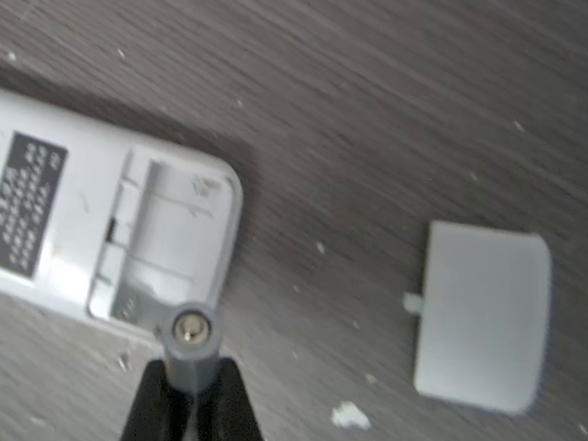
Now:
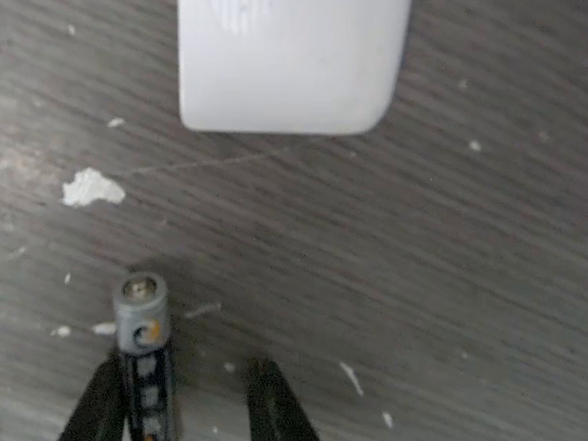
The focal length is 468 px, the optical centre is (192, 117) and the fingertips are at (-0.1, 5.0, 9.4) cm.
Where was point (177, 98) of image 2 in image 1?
[412, 374]
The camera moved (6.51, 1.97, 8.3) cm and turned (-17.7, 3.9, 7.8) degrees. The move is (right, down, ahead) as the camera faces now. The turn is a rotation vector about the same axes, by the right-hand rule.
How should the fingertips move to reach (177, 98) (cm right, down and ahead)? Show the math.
Same point in image 1: (412, 374)
Lens distortion: small
Without the rotation = (412, 374) rotated by (17.7, -3.9, -7.8) degrees = (374, 179)
Shift in x = 374 − 177 = 197 px
Pixels from centre = 374 − 192 = 182 px
Depth = (focal length × move right − pixels from centre × move ahead) / shift = (468 × 6.51 − 182 × 8.3) / 197 = (3046.68 − 1510.6) / 197 = 1536.08 / 197 = 7.8 cm
Right of the camera = (x − centre x) × depth / focal length = (177 − 192) × 7.8 / 468 = -0.2 cm
Down from the camera = (y − centre y) × depth / focal length = (98 − 117) × 7.8 / 468 = -0.3 cm
From the fingertips = (right, down, depth) − fingertips = (-0.2, -0.3, 7.8) − (-0.1, 5.0, 9.4) = (-0.1, -5.3, -1.6) cm
Between the fingers? no
